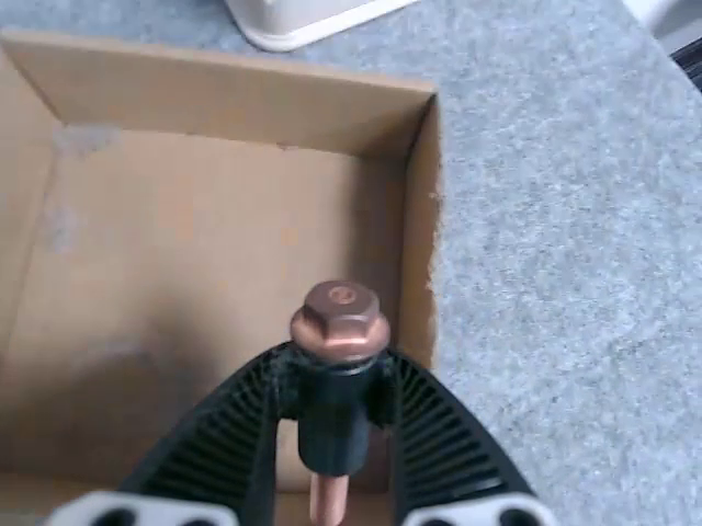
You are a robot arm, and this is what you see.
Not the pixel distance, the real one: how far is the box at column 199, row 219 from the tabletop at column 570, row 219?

6.5 in.

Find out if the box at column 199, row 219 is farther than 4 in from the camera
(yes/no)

Yes.

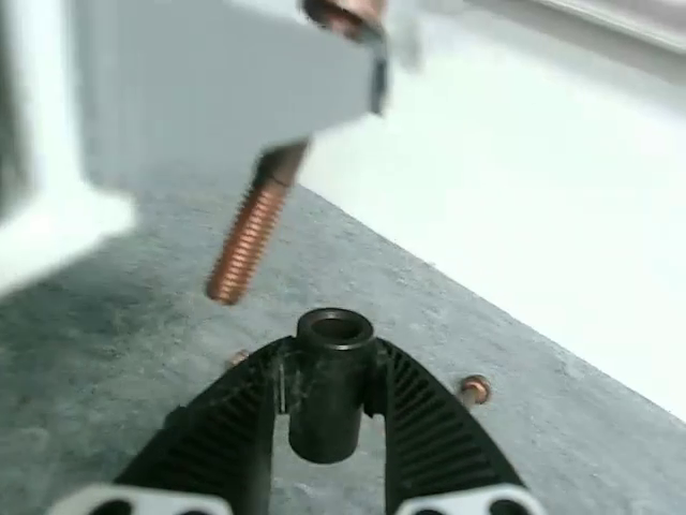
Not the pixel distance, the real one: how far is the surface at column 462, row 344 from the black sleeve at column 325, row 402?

10.3 in.

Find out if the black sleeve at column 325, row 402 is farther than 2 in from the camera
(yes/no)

Yes.

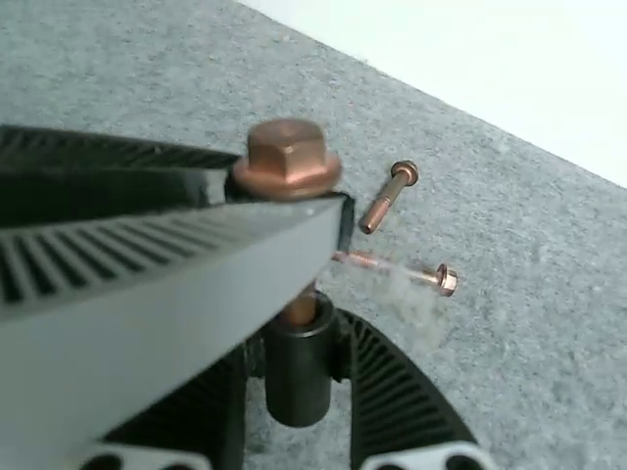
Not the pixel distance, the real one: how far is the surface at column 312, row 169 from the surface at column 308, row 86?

12.2 in.

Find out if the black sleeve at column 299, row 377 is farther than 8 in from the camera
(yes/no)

No.

